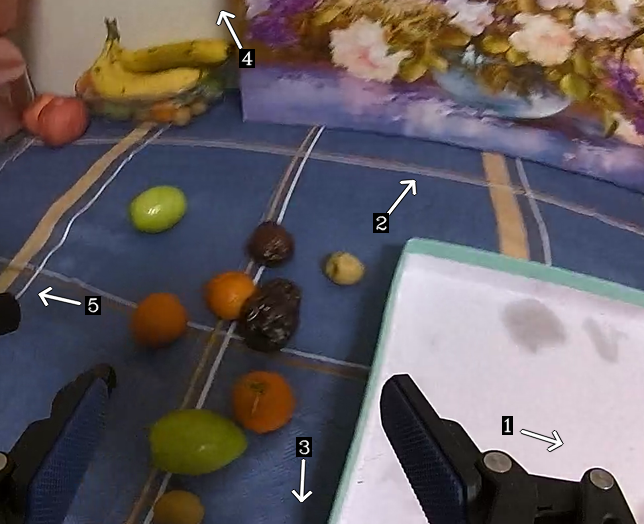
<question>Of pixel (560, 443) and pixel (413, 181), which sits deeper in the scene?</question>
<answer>Pixel (413, 181).</answer>
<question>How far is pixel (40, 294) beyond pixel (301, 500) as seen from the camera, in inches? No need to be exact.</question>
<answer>About 4 inches.</answer>
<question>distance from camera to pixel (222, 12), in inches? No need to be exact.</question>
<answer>About 18 inches.</answer>
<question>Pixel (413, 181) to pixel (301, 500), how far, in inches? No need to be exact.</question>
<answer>About 12 inches.</answer>
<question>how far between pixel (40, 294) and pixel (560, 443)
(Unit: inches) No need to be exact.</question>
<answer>About 16 inches.</answer>
